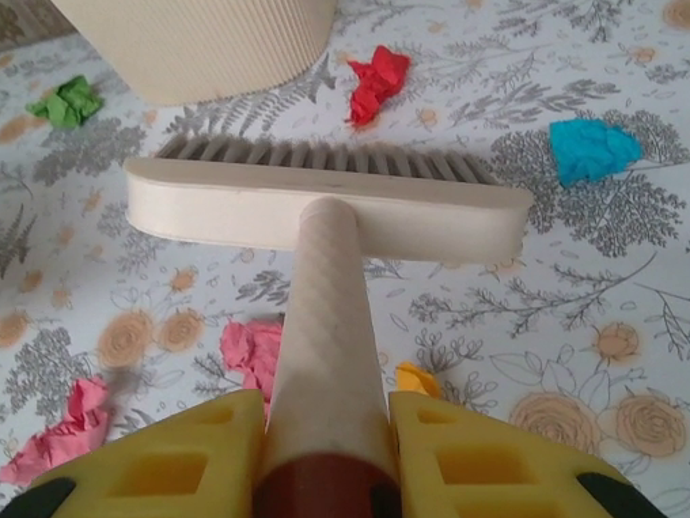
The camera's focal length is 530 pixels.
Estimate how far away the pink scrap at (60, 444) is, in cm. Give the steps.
Physical span: about 7.1 cm
Opposite edges: (26, 484), (107, 391)
Span in pixels = sqrt((107 - 26)^2 + (484 - 391)^2) = 123 px
Distance from the camera = focal length * physical span / span in pixels = 530 * 7.1 / 123 = 30.6 cm
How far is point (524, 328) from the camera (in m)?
0.274
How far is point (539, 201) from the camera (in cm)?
31.3
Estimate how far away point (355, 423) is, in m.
0.082
